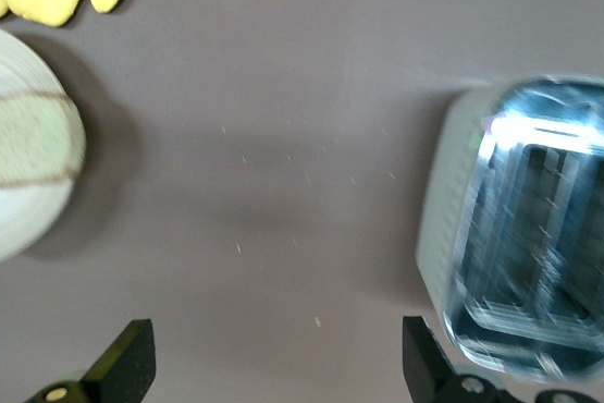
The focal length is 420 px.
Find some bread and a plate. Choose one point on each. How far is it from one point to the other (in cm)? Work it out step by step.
Bread: pixel (32, 139), depth ≈ 54.0 cm
Plate: pixel (0, 221), depth ≈ 57.2 cm
Gap across the image ≈ 12.7 cm
Depth gap = 57.2 - 54.0 = 3.2 cm
Total distance = √(gap across the image² + depth gap²) = √(12.7² + 3.2²) = 13.1 cm
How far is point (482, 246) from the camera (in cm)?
34.3
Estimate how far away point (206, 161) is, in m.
0.542
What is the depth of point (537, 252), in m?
0.349
